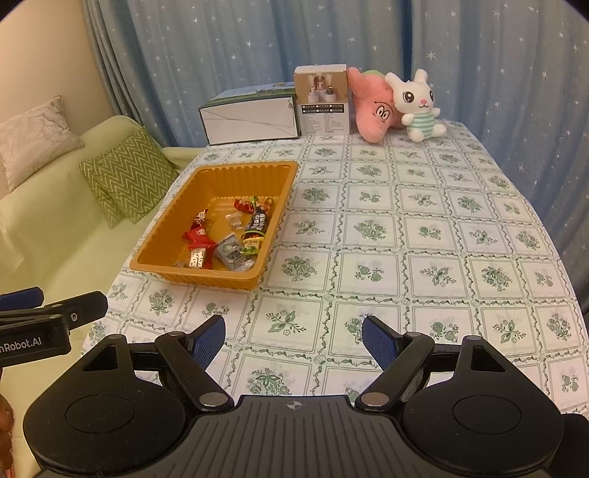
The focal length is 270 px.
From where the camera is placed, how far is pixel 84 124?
3.671ft

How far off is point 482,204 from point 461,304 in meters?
0.25

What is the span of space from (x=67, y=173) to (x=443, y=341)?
1489 millimetres

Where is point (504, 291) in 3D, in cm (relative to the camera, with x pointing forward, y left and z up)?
(31.2, -30.7, -5.2)

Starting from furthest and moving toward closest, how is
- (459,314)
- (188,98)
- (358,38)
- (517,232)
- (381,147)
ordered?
(188,98), (358,38), (381,147), (517,232), (459,314)

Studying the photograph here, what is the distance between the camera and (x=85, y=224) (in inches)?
42.39

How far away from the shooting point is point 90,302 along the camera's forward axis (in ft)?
0.49

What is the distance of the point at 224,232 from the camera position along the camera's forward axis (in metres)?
0.48

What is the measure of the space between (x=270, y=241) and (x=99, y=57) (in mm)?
1683

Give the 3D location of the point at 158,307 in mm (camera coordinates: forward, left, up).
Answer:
(383, 208, -81)

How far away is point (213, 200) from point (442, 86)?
0.76 metres

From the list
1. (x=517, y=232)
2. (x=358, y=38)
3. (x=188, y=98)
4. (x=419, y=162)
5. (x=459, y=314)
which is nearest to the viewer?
(x=459, y=314)

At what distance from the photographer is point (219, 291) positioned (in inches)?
15.43

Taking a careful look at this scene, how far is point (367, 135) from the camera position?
0.61 meters

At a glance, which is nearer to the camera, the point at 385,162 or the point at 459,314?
the point at 459,314

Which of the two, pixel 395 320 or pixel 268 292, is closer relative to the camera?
pixel 395 320

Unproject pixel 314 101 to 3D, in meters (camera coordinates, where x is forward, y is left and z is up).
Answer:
(0.627, -0.052, 0.394)

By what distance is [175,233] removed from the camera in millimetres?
447

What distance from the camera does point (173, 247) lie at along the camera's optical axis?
17.38 inches

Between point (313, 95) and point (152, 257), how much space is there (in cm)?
53.8

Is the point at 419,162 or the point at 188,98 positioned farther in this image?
the point at 188,98

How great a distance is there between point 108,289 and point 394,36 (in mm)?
1305

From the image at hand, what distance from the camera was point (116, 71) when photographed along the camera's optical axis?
3.387 feet
